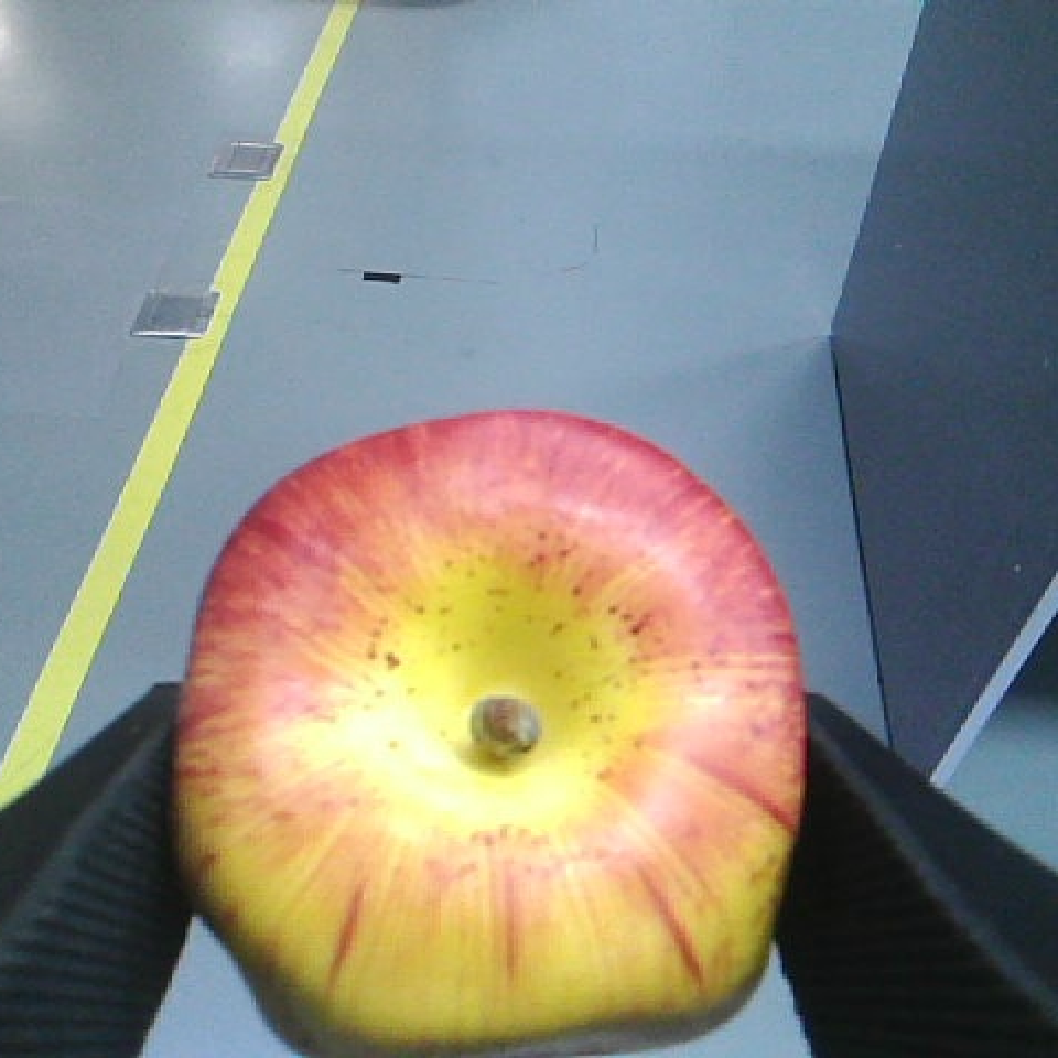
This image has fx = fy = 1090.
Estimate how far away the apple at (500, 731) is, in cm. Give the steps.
Real size ≈ 6.6 cm
Endpoints: (176, 736), (802, 728)
Size in the image = √((802 − 176)² + (736 − 728)²) = 626 px
Depth = focal length × real size / size in the image = 1090 × 6.6 / 626 = 11.5 cm
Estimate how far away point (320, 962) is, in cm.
8.2
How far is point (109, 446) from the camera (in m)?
1.560
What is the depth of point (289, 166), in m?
2.025
